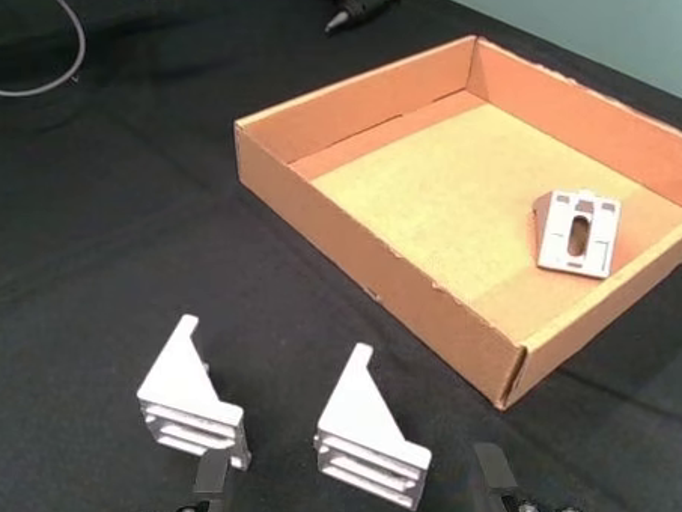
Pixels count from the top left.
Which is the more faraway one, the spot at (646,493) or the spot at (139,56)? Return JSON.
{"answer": "spot at (139,56)"}
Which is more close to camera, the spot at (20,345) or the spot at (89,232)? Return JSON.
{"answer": "spot at (20,345)"}
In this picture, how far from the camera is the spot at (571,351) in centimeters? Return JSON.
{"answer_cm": 26.8}
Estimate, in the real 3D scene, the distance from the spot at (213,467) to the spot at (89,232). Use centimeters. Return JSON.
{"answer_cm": 20.7}
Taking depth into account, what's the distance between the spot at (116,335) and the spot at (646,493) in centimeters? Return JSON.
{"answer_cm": 22.7}
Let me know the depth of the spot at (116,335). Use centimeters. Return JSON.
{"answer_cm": 26.5}
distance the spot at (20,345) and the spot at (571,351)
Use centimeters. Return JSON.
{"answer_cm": 24.6}
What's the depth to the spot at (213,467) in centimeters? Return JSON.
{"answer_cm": 14.6}
